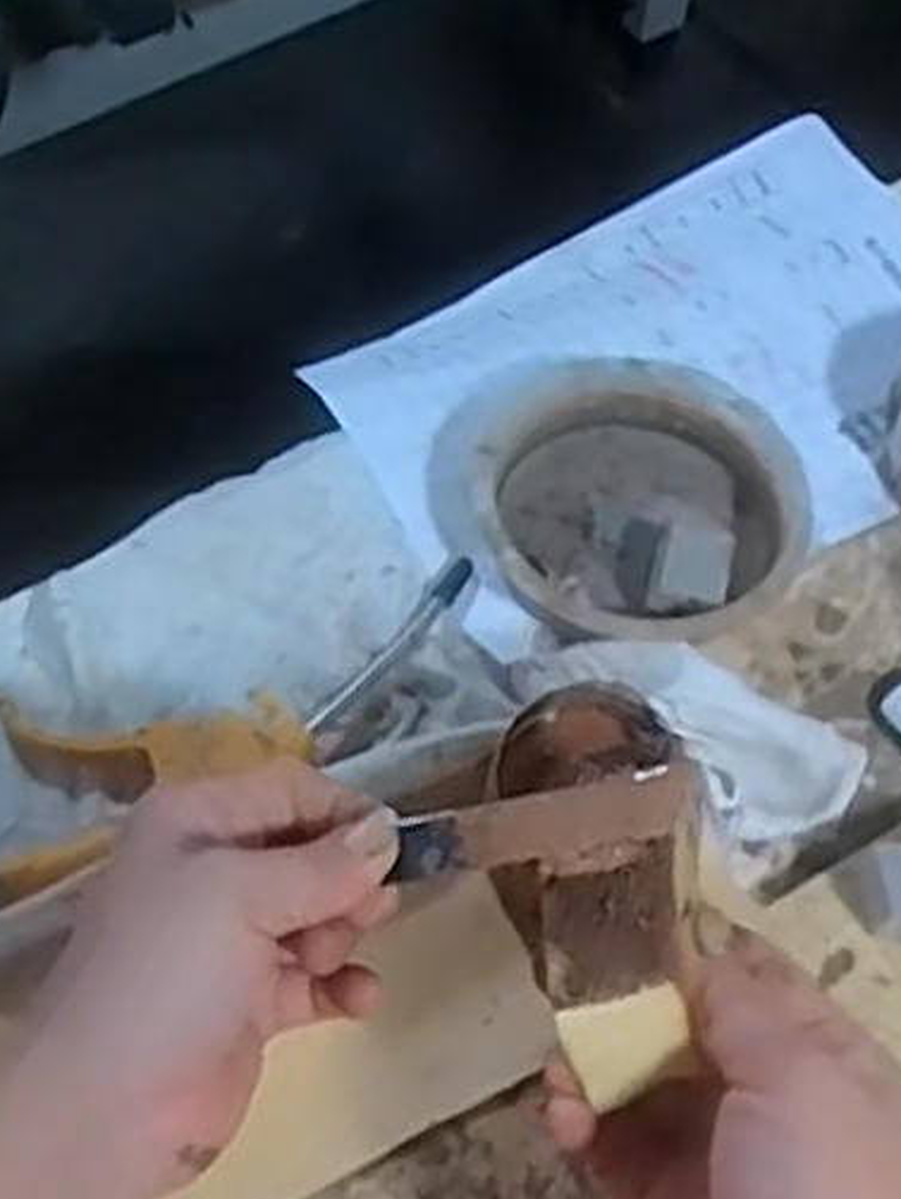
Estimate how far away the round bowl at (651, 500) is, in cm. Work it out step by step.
Endpoints: (468, 498), (810, 498)
Actual span: about 13.7 cm
Apparent span = 810 - 468 = 342 px
Focal length: about 1460 px
Depth = focal length * actual span / apparent span = 1460 * 13.7 / 342 = 58.5 cm
